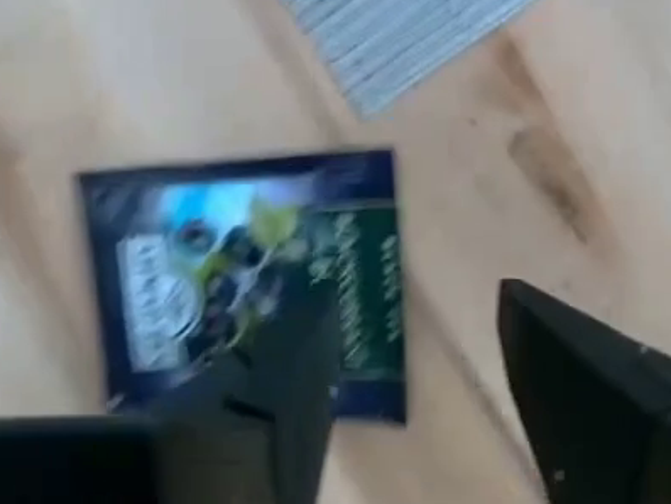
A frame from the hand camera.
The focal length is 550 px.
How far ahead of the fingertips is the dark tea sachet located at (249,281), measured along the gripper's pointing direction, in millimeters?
24 millimeters
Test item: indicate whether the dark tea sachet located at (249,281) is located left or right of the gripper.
left
